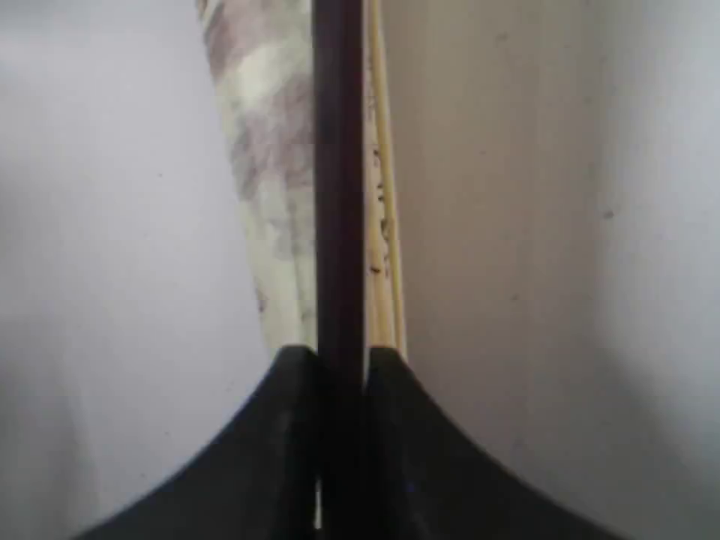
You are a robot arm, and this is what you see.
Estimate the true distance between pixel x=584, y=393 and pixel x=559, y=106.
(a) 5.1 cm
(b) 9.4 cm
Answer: a
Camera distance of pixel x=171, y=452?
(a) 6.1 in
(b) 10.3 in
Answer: b
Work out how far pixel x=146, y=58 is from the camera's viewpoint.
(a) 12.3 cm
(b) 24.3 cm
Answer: b
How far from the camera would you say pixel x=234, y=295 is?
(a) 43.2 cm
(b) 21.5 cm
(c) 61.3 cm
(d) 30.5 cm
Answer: b
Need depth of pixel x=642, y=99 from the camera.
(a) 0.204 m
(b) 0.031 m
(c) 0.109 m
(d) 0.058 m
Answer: c
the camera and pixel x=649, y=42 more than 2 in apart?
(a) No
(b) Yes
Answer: b
